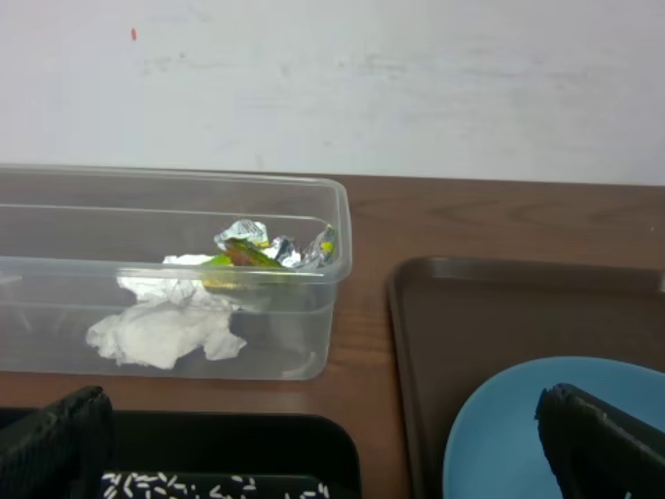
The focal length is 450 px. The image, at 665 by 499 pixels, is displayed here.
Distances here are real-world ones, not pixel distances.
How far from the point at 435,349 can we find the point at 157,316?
0.201 m

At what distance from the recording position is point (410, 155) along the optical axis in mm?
603

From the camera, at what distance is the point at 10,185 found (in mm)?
348

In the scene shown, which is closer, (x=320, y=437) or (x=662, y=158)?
(x=320, y=437)

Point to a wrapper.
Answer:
[266, 250]

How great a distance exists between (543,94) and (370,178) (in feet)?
0.786

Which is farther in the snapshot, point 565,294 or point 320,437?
point 565,294

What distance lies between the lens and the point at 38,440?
0.239 feet

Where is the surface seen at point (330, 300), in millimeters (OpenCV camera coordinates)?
(-1, 30, 269)

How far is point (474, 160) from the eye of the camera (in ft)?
1.998

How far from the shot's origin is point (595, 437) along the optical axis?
75 millimetres

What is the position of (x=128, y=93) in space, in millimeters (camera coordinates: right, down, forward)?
(-250, -191, 544)

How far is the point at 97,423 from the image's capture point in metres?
0.091

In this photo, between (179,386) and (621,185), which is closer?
(179,386)

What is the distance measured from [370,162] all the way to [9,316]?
44.5cm

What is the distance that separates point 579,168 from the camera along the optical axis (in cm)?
62.2

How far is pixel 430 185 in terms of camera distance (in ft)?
1.974

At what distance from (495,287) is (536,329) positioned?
0.057 meters
